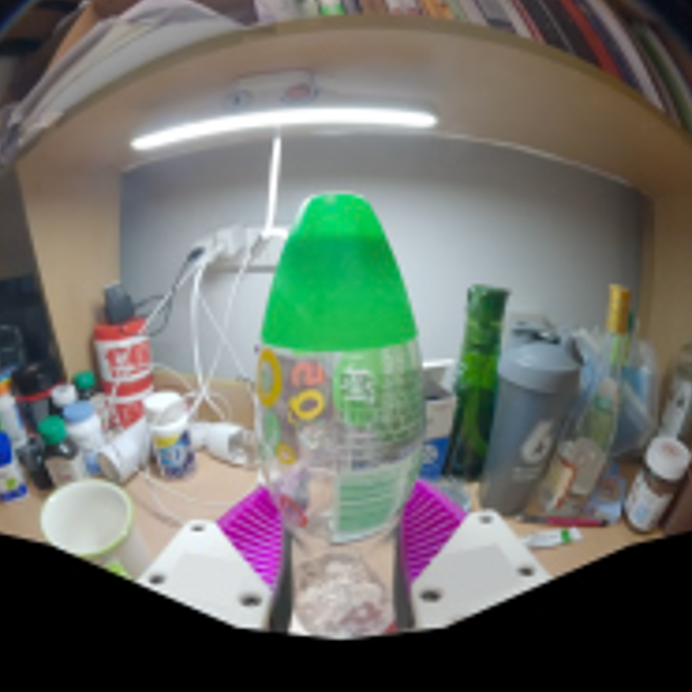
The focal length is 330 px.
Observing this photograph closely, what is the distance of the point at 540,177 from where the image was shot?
17.87 inches

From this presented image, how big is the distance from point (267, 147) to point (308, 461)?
0.598 m

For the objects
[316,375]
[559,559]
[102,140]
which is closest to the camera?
[316,375]

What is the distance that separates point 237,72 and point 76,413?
0.436 meters

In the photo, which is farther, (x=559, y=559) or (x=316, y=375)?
(x=559, y=559)

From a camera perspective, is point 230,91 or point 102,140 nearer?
point 230,91

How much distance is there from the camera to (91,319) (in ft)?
1.395

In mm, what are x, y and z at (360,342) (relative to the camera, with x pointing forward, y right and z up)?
(86, 4, 1)

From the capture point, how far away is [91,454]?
0.317 meters

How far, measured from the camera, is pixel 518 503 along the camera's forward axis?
31.0 centimetres

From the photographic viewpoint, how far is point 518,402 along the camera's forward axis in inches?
11.27

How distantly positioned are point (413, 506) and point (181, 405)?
0.338 meters

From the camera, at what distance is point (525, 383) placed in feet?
0.895

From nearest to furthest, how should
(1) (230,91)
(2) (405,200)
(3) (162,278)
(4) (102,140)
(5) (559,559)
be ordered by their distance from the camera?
(1) (230,91) → (5) (559,559) → (4) (102,140) → (2) (405,200) → (3) (162,278)

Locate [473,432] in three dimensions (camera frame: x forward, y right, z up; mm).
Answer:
(385, 162, -109)

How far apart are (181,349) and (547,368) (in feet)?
2.143

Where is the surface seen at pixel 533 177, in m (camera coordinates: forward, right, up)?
(0.457, 0.337, 0.300)

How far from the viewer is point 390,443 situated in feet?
0.296

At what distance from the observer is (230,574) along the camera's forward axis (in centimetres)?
6.8

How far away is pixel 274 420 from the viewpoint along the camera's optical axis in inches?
3.63

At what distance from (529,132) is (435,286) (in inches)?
11.99

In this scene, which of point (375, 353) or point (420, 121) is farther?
point (420, 121)

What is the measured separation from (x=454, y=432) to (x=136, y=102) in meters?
0.528
